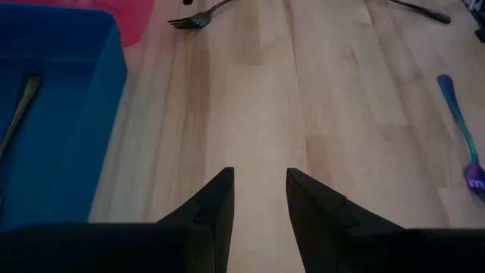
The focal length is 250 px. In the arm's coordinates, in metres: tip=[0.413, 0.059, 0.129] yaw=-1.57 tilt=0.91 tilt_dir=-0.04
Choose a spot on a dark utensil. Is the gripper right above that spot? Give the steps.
Dark utensil: pixel (18, 114)
Going straight down, the gripper lands at: (247, 238)
Gap right in the image ≈ -0.241 m
Gap up in the image ≈ 0.115 m
Image right, in the arm's axes = (cos(yaw), sin(yaw)) = (cos(-1.57), sin(-1.57)) = (0.001, -1.000)
Image up, in the arm's axes = (-sin(yaw), cos(yaw)) = (1.000, 0.001)
Move = gap right · image right + gap up · image up = -0.241 · (0.001, -1.000) + 0.115 · (1.000, 0.001) = (0.115, 0.241) m
Target = tip + move = (0.413, 0.059) + (0.115, 0.241) = (0.528, 0.300) m
Distance to move = √(0.115² + 0.241²) = 0.267 m
Lined up (within 0.02 m)? 0.267 ≥ 0.02, so no
